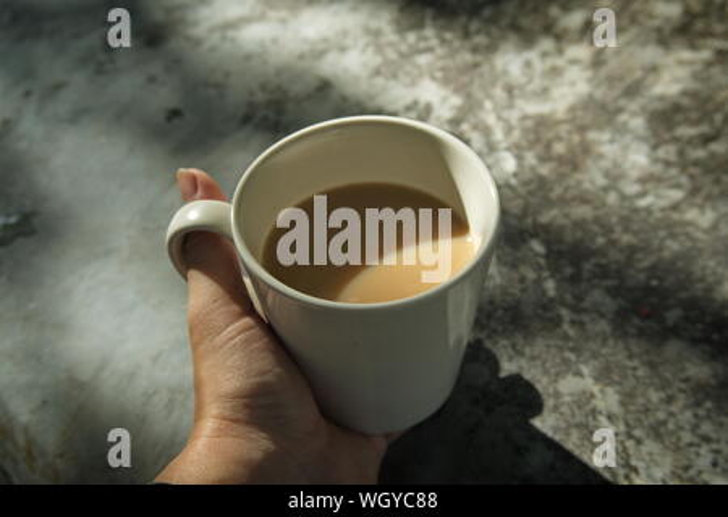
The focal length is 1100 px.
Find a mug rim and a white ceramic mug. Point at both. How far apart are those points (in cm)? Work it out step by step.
Mug rim: pixel (353, 306), depth ≈ 32.6 cm
White ceramic mug: pixel (361, 336), depth ≈ 33.8 cm
Gap across the image ≈ 1.0 cm
Depth gap = 33.8 - 32.6 = 1.2 cm
Straight-line distance = sqrt(gap across the image^2 + depth gap^2) = sqrt(1.0^2 + 1.2^2) = 1.6 cm
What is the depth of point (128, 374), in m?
0.46
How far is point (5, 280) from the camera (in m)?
0.50
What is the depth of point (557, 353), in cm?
44.1
